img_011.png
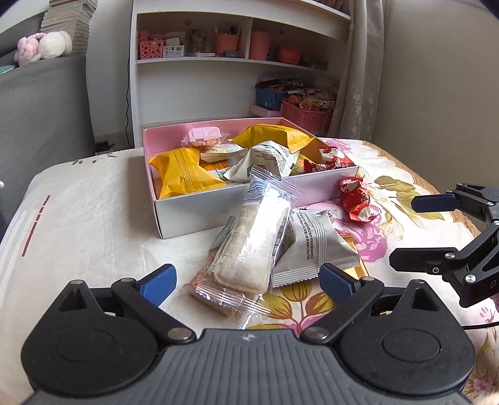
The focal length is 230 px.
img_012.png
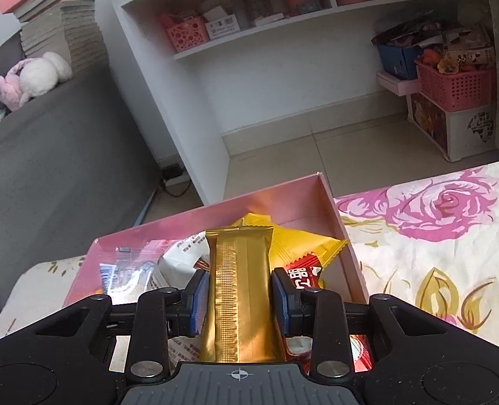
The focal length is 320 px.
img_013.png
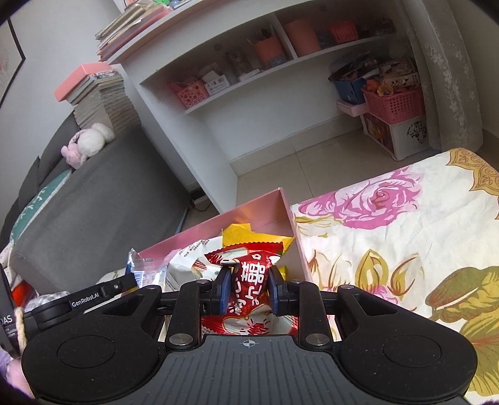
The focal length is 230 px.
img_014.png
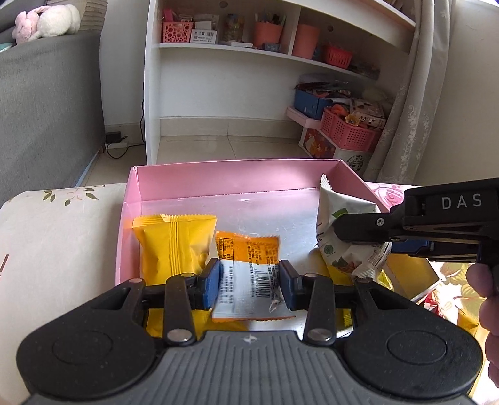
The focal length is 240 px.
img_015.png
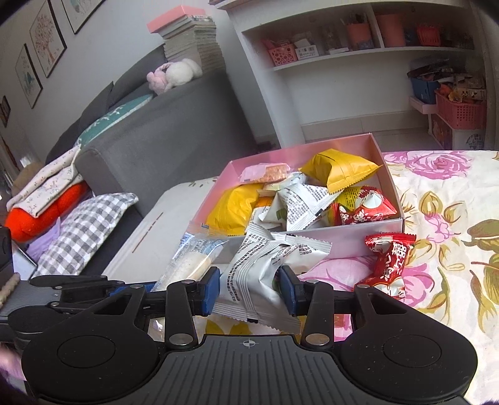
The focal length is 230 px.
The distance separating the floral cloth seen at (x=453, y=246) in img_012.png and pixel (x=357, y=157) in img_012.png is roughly 76.9cm.
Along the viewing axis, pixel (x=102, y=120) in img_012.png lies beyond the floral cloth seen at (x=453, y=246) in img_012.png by 62.5cm.
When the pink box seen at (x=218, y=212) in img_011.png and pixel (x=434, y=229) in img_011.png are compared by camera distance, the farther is pixel (x=434, y=229) in img_011.png.
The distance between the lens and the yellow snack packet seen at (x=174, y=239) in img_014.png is 15.8cm.
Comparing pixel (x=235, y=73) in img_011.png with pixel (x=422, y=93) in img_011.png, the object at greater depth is pixel (x=235, y=73) in img_011.png.
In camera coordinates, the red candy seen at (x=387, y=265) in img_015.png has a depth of 16.8cm.
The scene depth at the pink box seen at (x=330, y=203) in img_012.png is 24.5cm.
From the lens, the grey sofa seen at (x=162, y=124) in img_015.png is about 64.2cm away.
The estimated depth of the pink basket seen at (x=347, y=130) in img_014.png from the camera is 81.3cm.
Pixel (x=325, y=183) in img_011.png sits 26.5cm from the camera.
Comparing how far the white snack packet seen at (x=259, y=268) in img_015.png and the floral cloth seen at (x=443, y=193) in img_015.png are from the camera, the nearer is the white snack packet.
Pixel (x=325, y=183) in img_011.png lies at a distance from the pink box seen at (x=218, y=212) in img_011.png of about 13.2cm.
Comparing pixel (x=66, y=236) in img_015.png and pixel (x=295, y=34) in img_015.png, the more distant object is pixel (x=295, y=34) in img_015.png.
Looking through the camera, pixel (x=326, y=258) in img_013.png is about 23.2cm away.
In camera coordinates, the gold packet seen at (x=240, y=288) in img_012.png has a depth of 11.9cm.
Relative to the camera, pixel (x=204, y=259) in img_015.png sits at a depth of 17.2cm.
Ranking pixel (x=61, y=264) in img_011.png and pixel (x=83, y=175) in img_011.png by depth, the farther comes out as pixel (x=83, y=175) in img_011.png.
